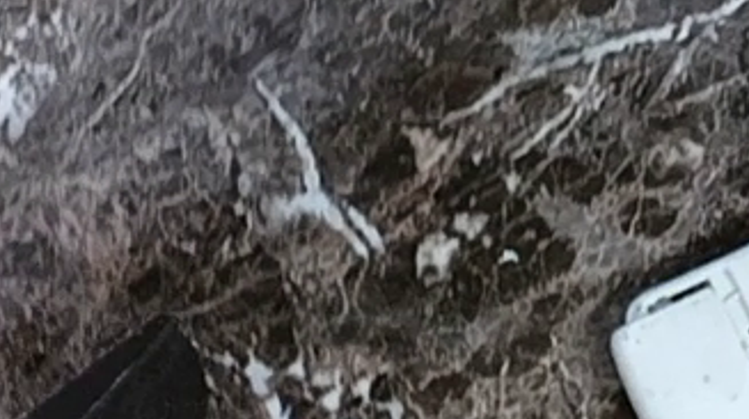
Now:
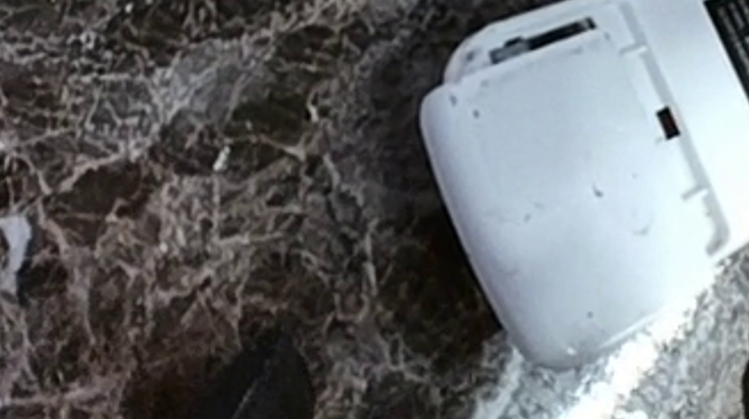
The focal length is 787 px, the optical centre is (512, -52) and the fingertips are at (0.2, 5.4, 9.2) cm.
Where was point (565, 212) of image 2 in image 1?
[688, 390]
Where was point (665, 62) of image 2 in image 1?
out of view
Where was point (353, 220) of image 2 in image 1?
[576, 396]
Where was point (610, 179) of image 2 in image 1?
[715, 371]
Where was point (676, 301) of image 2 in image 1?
out of view
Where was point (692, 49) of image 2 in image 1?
out of view
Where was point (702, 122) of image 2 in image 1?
out of view
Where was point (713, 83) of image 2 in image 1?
out of view
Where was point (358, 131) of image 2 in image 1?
[578, 348]
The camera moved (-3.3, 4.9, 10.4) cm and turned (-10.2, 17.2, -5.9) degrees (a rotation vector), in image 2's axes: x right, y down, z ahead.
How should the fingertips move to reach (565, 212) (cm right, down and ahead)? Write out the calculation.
In image 1: (688, 390)
Lens distortion: too large to triangulate
Estimated depth ≈ 11.6 cm
Right of the camera = (x - centre x) · depth / focal length = (565 - 512) · 11.6 / 787 = 0.8 cm
Down from the camera = (y - centre y) · depth / focal length = (212 - (-52)) · 11.6 / 787 = 3.9 cm
From the fingertips = (right, down, depth) - fingertips = (0.8, 3.9, 11.6) - (0.2, 5.4, 9.2) = (0.6, -1.5, 2.4) cm
If I closed now, would that point be between the fingertips? no
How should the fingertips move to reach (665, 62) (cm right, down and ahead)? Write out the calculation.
In image 1: out of view, so can't triangulate
Estimated depth ≈ 13.6 cm
Right of the camera = (x - centre x) · depth / focal length = (665 - 512) · 13.6 / 787 = 2.6 cm
Down from the camera = (y - centre y) · depth / focal length = (62 - (-52)) · 13.6 / 787 = 2.0 cm
From the fingertips = (right, down, depth) - fingertips = (2.6, 2.0, 13.6) - (0.2, 5.4, 9.2) = (2.4, -3.4, 4.4) cm
If I closed now, would that point be between the fingertips? no
